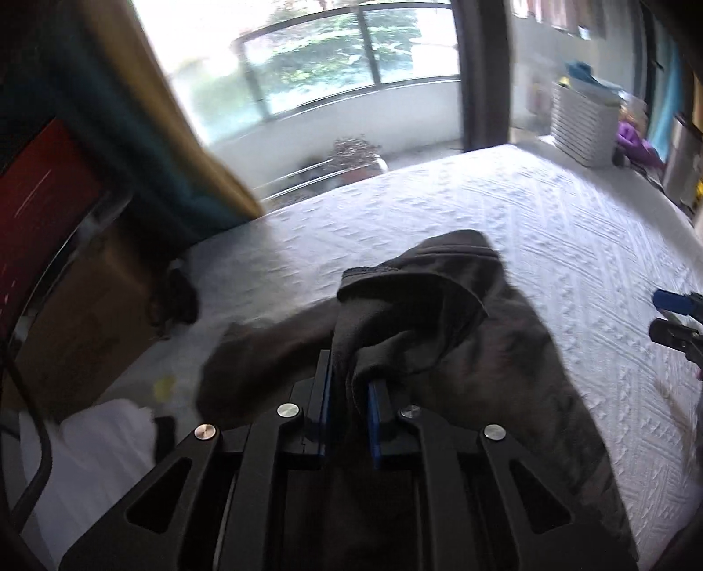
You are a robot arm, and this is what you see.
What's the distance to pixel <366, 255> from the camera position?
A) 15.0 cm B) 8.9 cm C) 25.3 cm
C) 25.3 cm
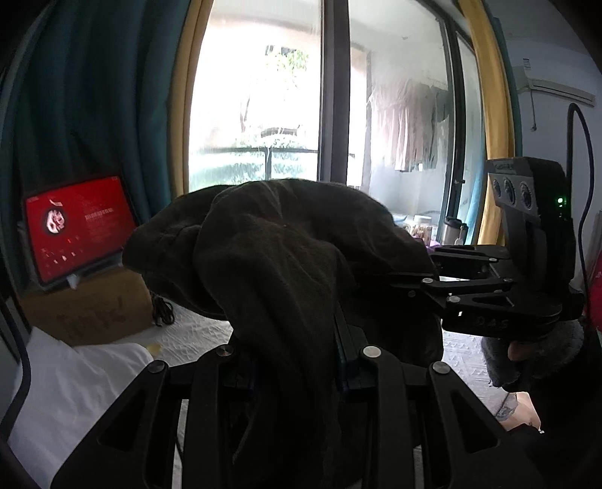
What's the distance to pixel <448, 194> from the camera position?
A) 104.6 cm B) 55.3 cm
A) 104.6 cm
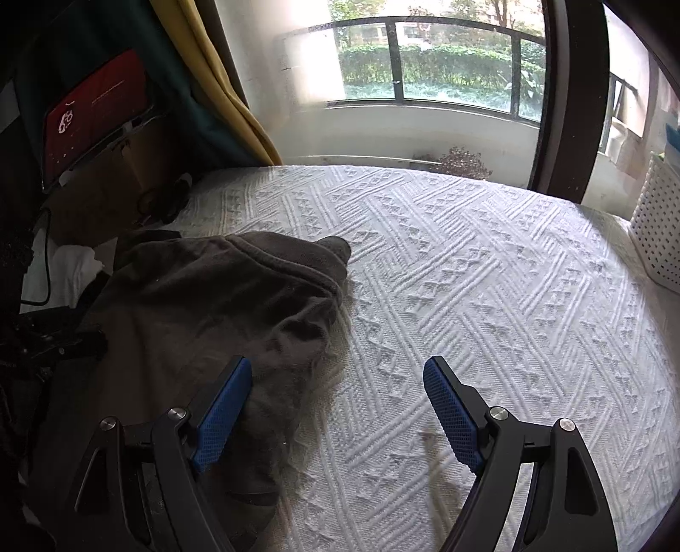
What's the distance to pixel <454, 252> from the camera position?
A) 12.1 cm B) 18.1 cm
B) 18.1 cm
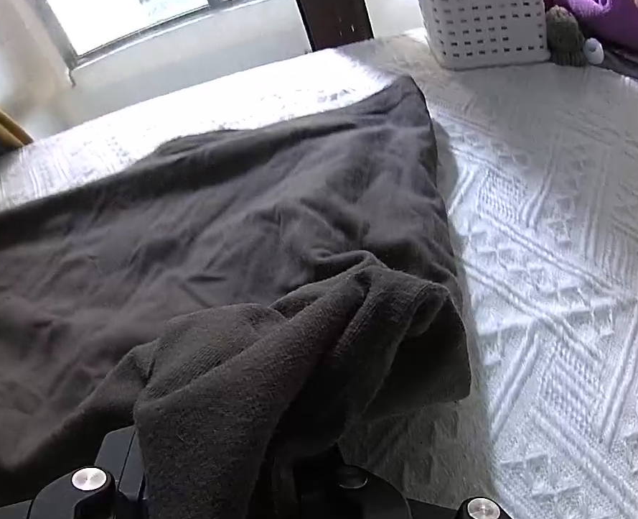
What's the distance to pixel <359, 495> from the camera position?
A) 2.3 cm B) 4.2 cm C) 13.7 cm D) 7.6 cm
D) 7.6 cm
